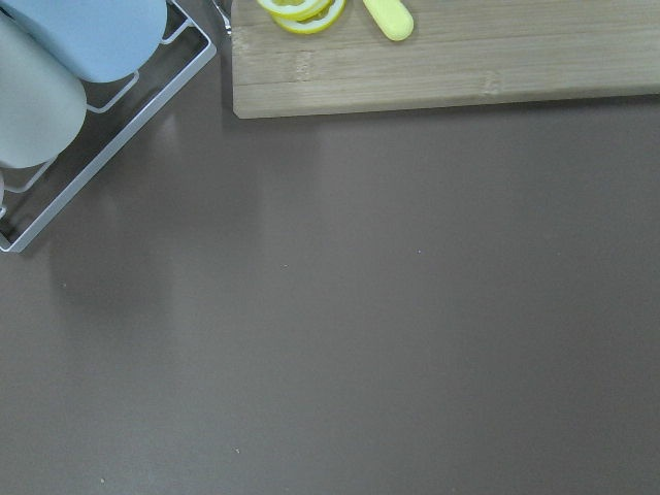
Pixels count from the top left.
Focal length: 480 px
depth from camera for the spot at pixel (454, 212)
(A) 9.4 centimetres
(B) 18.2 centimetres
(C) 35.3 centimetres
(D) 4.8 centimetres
C
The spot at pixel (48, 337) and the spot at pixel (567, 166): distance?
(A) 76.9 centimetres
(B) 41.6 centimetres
B
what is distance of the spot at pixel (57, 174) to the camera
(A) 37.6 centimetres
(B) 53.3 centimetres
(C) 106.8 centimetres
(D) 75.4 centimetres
A
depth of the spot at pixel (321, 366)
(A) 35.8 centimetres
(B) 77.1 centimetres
A
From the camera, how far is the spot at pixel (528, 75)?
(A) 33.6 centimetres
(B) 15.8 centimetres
A
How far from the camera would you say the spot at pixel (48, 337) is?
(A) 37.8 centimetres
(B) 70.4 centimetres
A
